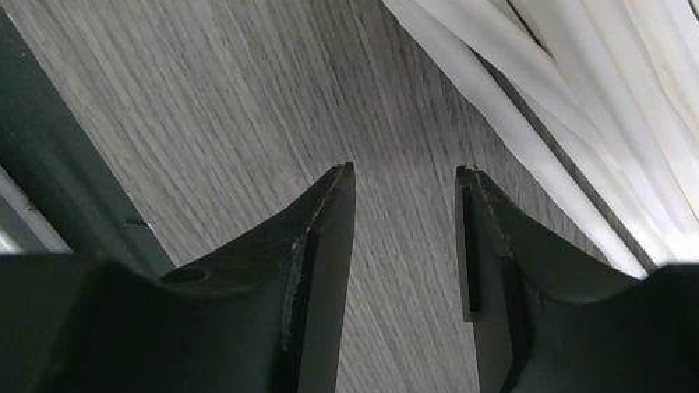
- How far does the straws located at (624, 36) sit from the gripper fingertips? Use a full sentence.
- The distance from the fingertips to the straws located at (624, 36) is 0.071 m.
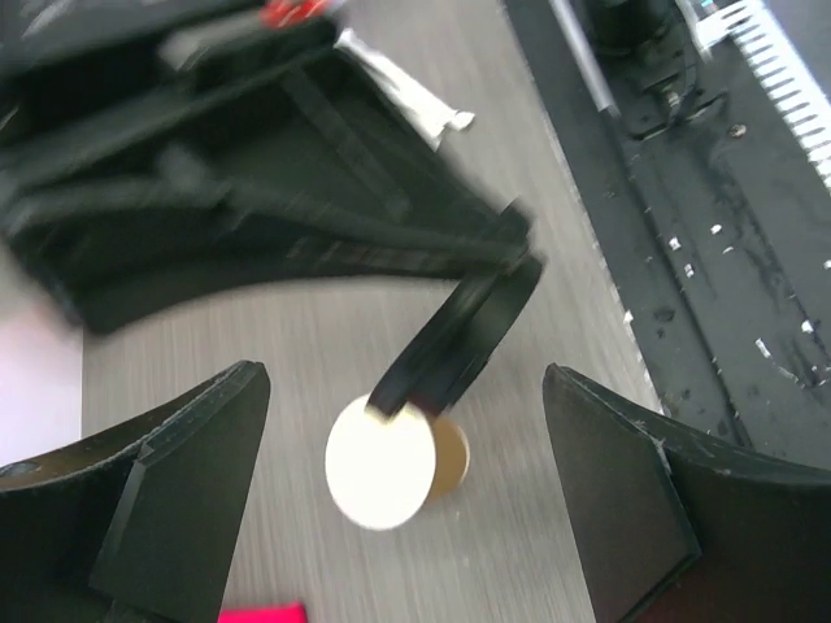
- How far does the cup located at (381, 465) sit from the gripper fingertips? Use a full sentence.
- The distance from the fingertips to the cup located at (381, 465) is 0.214 m.
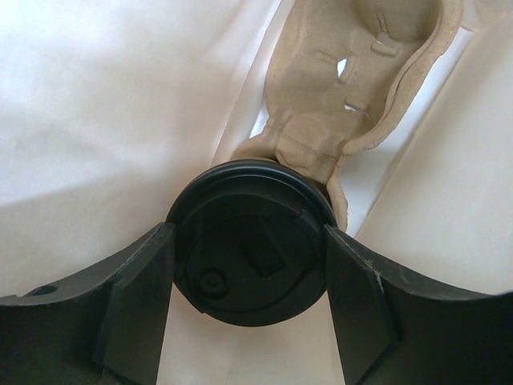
- How far does the takeout coffee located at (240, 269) sit from the gripper fingertips? Use a full sentence.
- The distance from the fingertips to the takeout coffee is 0.018 m.
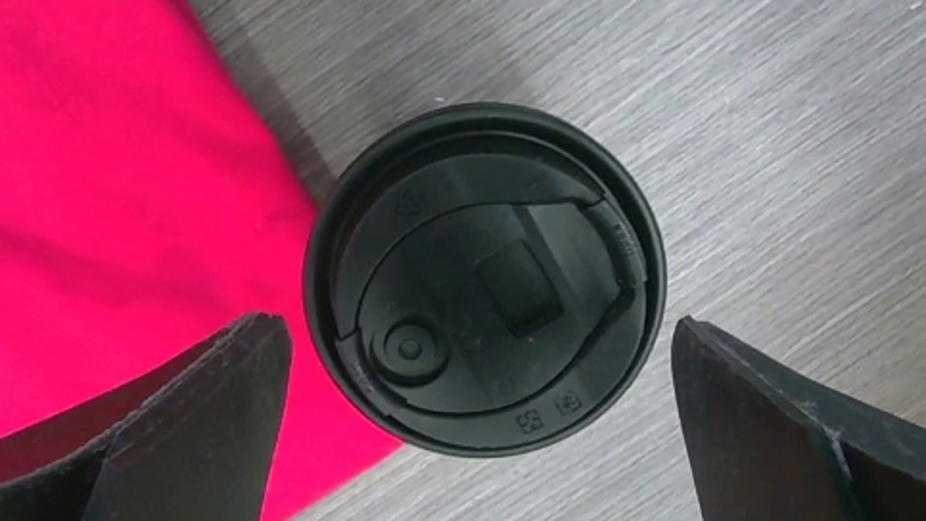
- How far does the red cloth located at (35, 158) sit from the gripper fingertips? Use a full sentence.
- The distance from the fingertips to the red cloth is 0.169 m.
